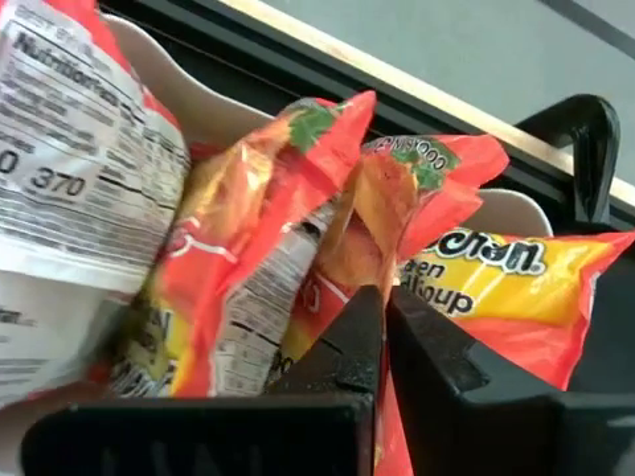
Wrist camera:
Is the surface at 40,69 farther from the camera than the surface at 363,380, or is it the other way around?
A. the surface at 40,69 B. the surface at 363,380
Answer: A
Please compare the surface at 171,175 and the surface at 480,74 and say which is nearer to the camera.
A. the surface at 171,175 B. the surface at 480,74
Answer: A
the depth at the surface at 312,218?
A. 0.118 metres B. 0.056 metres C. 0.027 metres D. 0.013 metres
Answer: A
